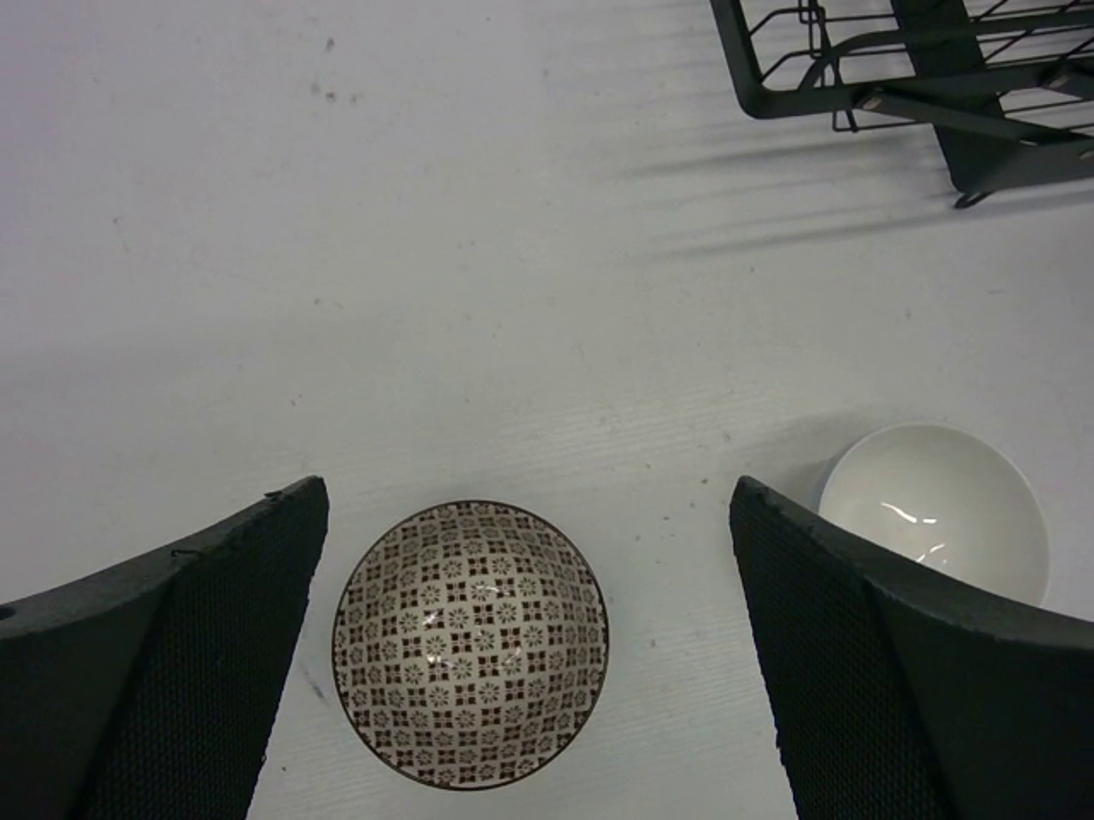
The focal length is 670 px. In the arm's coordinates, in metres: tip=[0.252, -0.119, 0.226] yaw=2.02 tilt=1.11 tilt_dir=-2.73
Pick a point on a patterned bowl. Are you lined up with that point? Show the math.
Patterned bowl: pixel (472, 619)
Where the gripper would land if lowered vertically: (506, 564)
Gap right in the picture ≈ -0.016 m
Gap up in the picture ≈ -0.026 m
Picture right, in the arm's axes = (cos(yaw), sin(yaw)) = (cos(2.02), sin(2.02)) = (-0.434, 0.901)
Picture up, in the arm's axes = (-sin(yaw), cos(yaw)) = (-0.901, -0.434)
Move = gap right × picture right + gap up × picture up = -0.016 × (-0.434, 0.901) + (-0.026) × (-0.901, -0.434) = (0.030, -0.003) m
Goal = tip + move = (0.252, -0.119) + (0.030, -0.003) = (0.282, -0.122) m
Distance to move = √(0.030² + (-0.003)²) = 0.030 m
Lined up (within 0.02 m)? 0.030 ≥ 0.02, so no
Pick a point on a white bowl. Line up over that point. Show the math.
White bowl: pixel (932, 494)
Where the gripper would land if lowered vertically: (506, 564)
Gap right in the picture ≈ 0.236 m
Gap up in the picture ≈ 0.040 m
Picture right, in the arm's axes = (cos(yaw), sin(yaw)) = (cos(2.02), sin(2.02)) = (-0.434, 0.901)
Picture up, in the arm's axes = (-sin(yaw), cos(yaw)) = (-0.901, -0.434)
Move = gap right × picture right + gap up × picture up = 0.236 × (-0.434, 0.901) + 0.040 × (-0.901, -0.434) = (-0.138, 0.195) m
Goal = tip + move = (0.252, -0.119) + (-0.138, 0.195) = (0.114, 0.076) m
Distance to move = √((-0.138)² + 0.195²) = 0.239 m
Lined up before the move (within 0.02 m)? 0.239 ≥ 0.02, so no
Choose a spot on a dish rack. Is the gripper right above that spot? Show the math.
Dish rack: pixel (997, 72)
Where the gripper would land if lowered vertically: (506, 564)
Gap right in the picture ≈ 0.217 m
Gap up in the picture ≈ 0.216 m
Picture right, in the arm's axes = (cos(yaw), sin(yaw)) = (cos(2.02), sin(2.02)) = (-0.434, 0.901)
Picture up, in the arm's axes = (-sin(yaw), cos(yaw)) = (-0.901, -0.434)
Move = gap right × picture right + gap up × picture up = 0.217 × (-0.434, 0.901) + 0.216 × (-0.901, -0.434) = (-0.289, 0.102) m
Goal = tip + move = (0.252, -0.119) + (-0.289, 0.102) = (-0.037, -0.017) m
Distance to move = √((-0.289)² + 0.102²) = 0.306 m
Lined up (within 0.02 m)? 0.306 ≥ 0.02, so no
